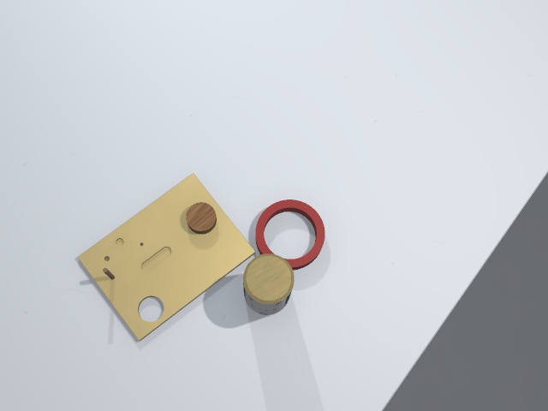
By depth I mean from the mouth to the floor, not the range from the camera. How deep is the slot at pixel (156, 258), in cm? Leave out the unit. 0.5
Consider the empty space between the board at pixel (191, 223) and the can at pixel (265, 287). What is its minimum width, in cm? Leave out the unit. 2.2
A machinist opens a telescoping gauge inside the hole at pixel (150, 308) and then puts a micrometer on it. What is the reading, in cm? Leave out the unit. 3.7
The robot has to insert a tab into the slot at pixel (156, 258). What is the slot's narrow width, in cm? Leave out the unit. 1.5
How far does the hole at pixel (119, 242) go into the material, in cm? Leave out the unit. 0.5
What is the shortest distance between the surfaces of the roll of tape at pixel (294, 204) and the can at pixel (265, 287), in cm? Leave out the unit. 0.5
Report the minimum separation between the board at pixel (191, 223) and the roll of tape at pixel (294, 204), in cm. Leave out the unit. 0.5
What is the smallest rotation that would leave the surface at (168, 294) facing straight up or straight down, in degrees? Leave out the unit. 0
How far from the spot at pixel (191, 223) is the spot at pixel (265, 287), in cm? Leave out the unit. 17.4
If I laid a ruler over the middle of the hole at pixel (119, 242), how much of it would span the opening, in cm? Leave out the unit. 1.1
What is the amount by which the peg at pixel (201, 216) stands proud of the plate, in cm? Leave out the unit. 2.0
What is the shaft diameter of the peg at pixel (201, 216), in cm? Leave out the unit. 4.3
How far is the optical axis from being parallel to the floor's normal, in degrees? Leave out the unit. 15
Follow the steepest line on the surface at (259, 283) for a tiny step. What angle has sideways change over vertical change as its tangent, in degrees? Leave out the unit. 90
